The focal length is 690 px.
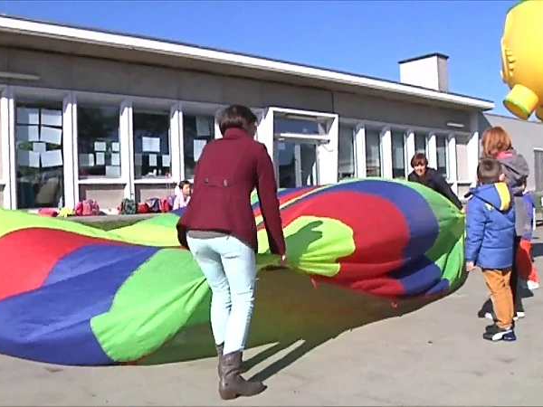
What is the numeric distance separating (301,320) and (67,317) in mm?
2315

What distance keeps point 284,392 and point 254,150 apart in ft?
5.27

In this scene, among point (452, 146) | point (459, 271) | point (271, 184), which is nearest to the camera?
point (271, 184)

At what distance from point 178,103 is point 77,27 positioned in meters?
2.91

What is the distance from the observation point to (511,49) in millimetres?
8069

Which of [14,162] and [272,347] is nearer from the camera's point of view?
[272,347]

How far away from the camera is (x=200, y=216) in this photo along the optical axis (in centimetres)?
436

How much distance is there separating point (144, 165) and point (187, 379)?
9967mm

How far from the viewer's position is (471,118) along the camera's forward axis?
79.0 ft

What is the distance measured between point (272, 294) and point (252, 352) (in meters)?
0.84

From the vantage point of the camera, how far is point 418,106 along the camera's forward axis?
2165 cm

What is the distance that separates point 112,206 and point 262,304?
8174mm

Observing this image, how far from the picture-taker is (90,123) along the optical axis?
13488 millimetres

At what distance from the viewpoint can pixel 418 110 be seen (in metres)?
21.7

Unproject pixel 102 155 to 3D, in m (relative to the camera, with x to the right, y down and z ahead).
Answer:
(-3.35, -0.96, 13.68)

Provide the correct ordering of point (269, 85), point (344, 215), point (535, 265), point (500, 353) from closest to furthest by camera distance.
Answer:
point (500, 353) < point (344, 215) < point (535, 265) < point (269, 85)

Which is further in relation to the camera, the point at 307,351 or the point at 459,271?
the point at 459,271

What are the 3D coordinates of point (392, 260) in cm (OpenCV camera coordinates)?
(117, 55, 670)

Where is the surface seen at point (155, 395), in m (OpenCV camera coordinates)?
(-0.76, 1.25, 4.49)

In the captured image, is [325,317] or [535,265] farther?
[535,265]

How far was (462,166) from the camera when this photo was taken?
23630mm

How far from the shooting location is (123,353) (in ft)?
16.3

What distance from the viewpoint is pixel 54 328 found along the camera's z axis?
195 inches
